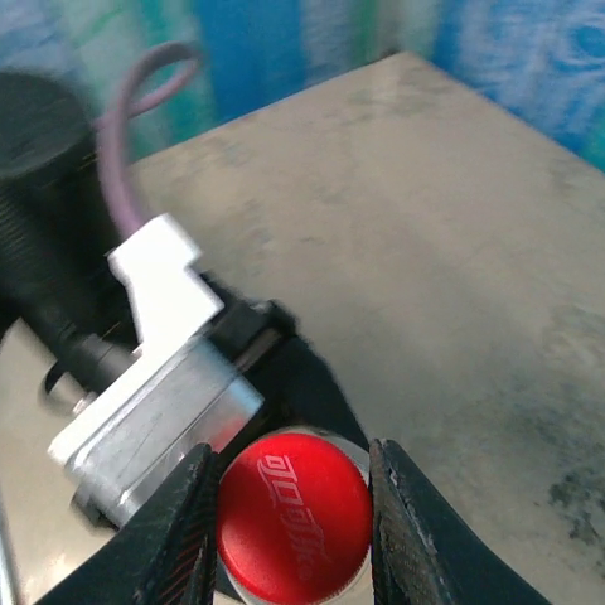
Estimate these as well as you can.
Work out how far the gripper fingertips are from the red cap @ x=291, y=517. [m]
0.015
